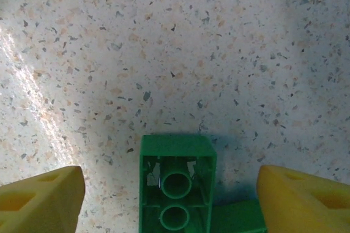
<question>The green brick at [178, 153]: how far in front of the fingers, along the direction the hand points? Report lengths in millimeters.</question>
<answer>~7 mm</answer>
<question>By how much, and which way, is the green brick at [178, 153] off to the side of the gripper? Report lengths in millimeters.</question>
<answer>3 mm right</answer>
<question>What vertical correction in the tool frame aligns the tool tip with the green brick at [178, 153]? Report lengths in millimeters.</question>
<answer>5 mm up</answer>
